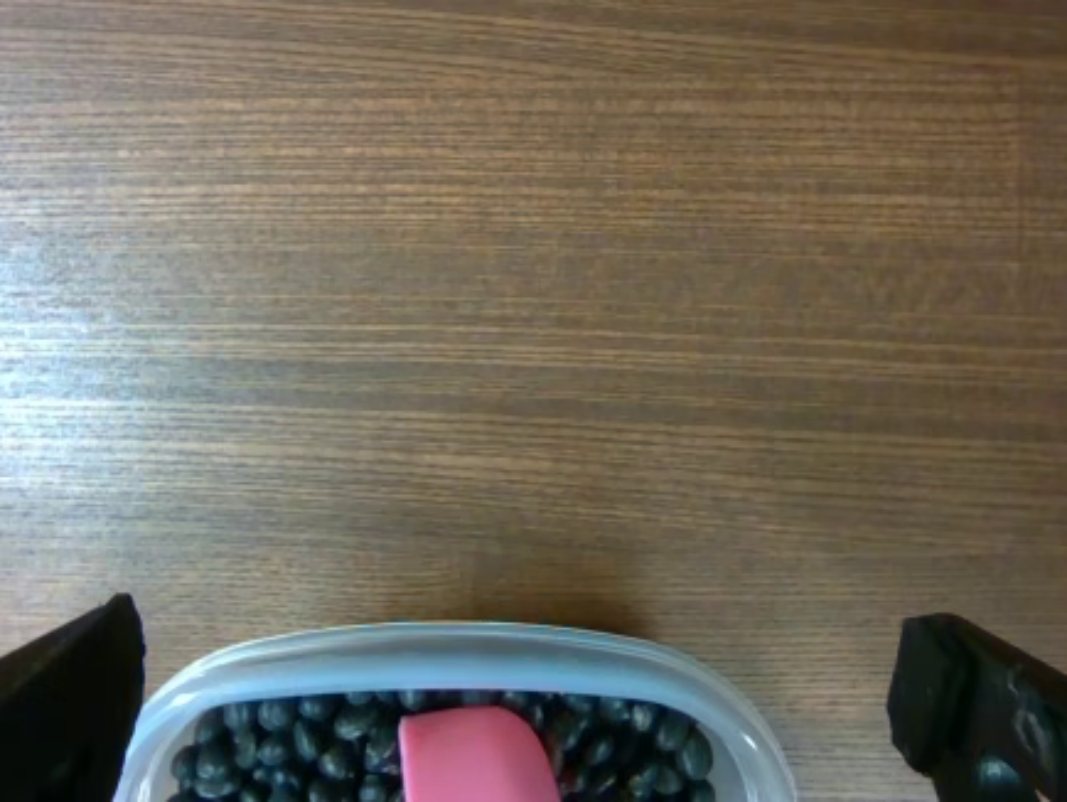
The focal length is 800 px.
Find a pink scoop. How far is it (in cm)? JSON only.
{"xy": [475, 761], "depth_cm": 18.7}
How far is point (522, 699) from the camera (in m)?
0.203
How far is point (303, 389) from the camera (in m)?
0.251
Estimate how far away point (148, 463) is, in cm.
25.3
